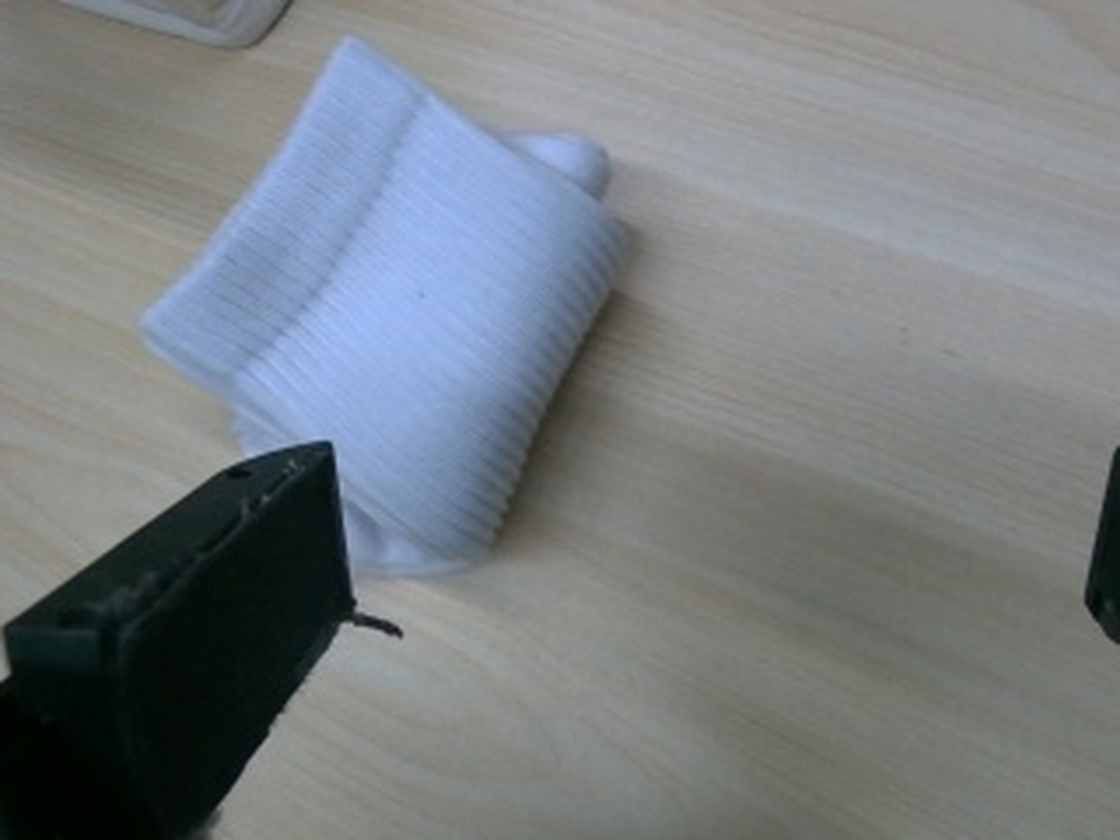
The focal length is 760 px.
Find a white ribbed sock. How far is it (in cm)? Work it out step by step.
Position in the image: (376, 313)
Edge pixels: (219, 233), (551, 389)
Apparent span = √((551 - 219)² + (389 - 233)²) = 367 px
Real span ≈ 7.2 cm
Distance = focal length × real span / apparent span = 760 × 7.2 / 367 = 14.9 cm
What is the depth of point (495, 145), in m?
0.147
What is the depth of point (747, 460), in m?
0.160
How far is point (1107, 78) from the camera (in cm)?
16.0
